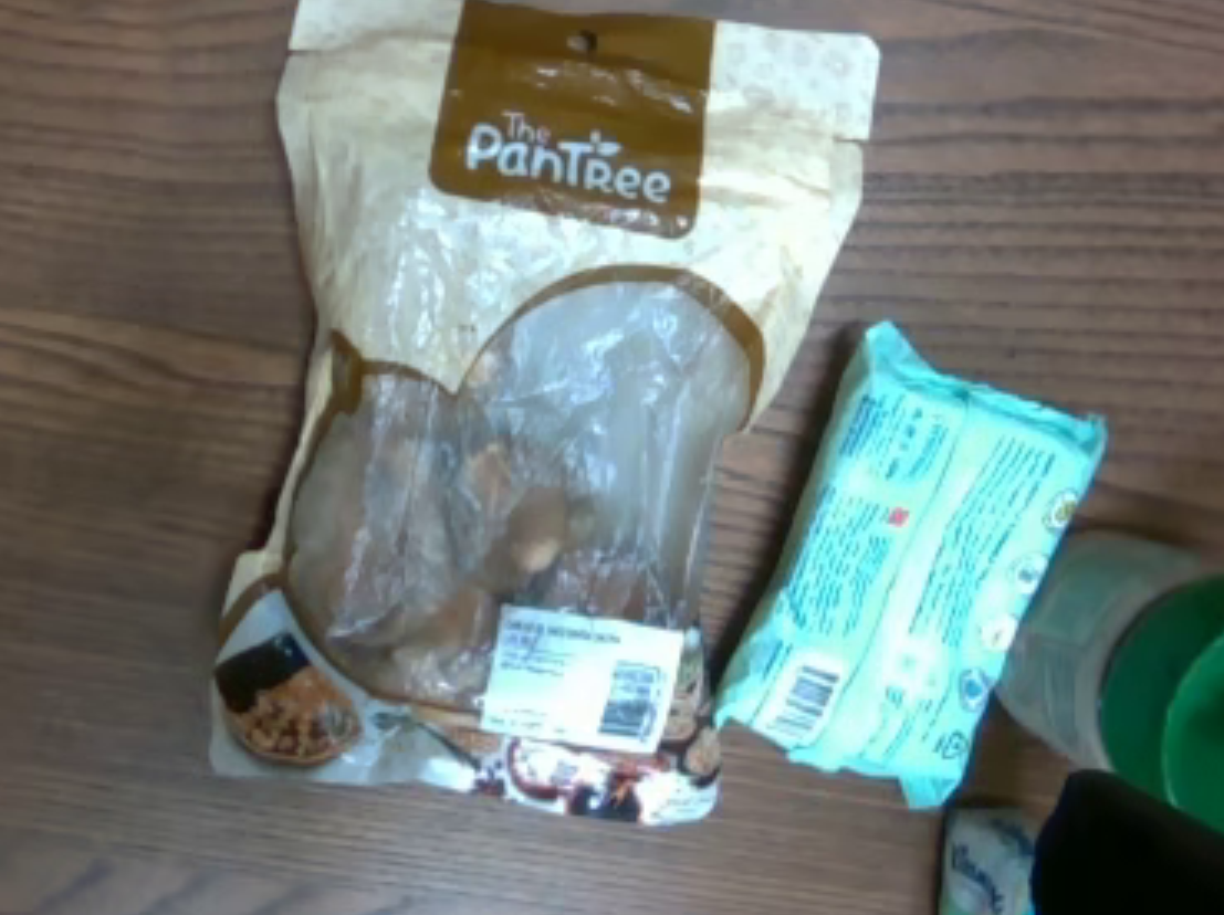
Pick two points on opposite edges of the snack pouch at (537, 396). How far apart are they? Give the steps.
True span ≈ 21.4 cm
Opposite edges: (488, 789), (586, 17)
Span in the image = sqrt((586 - 488)^2 + (789 - 17)^2) = 778 px
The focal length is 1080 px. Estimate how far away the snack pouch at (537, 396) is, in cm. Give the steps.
Depth = focal length * true span / span in the image = 1080 * 21.4 / 778 = 29.7 cm
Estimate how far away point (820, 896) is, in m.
0.336
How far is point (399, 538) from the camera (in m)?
0.285
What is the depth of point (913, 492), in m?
0.293
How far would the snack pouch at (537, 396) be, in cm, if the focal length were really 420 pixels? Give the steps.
Depth = focal length * true span / span in the image = 420 * 21.4 / 778 = 11.6 cm
